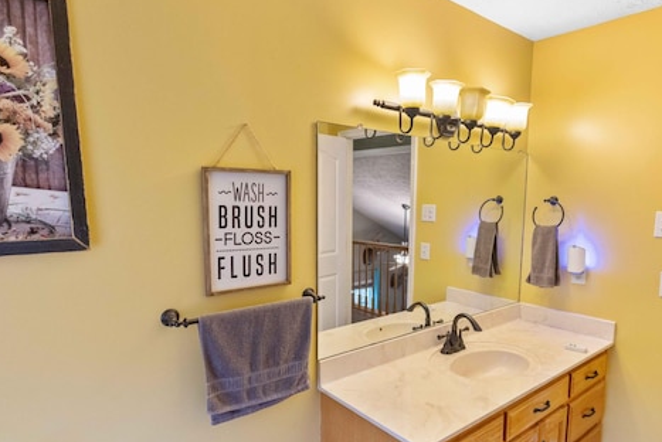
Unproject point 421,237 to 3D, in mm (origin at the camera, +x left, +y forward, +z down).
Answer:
(-445, 2006, 82)

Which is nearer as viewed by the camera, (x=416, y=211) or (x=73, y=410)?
(x=73, y=410)

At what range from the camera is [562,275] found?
88.0 inches

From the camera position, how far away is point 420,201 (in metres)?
1.97

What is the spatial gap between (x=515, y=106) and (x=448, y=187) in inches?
19.8

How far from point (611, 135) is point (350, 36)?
143cm

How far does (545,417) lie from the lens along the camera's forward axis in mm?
1641

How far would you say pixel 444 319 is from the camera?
2.06m

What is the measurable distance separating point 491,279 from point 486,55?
1187mm

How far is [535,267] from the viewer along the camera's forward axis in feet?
7.46

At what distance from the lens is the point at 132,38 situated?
4.00 ft

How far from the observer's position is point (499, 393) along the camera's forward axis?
1472mm

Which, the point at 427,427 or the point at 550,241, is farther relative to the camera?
the point at 550,241

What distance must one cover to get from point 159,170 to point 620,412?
7.96 ft

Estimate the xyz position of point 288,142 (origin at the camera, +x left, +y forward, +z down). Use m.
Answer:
(0.14, 1.51, -0.27)

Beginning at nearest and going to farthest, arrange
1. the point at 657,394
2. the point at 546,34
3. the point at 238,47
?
1. the point at 238,47
2. the point at 657,394
3. the point at 546,34

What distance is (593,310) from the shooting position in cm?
211

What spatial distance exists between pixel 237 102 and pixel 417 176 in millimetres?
894

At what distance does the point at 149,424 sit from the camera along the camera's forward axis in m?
1.27

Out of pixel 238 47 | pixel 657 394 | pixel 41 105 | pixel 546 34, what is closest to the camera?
pixel 41 105

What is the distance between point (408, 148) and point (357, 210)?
0.40 metres

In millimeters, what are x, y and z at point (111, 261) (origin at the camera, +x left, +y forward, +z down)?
(595, 1204, 115)

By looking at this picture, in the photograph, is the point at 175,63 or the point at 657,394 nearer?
the point at 175,63
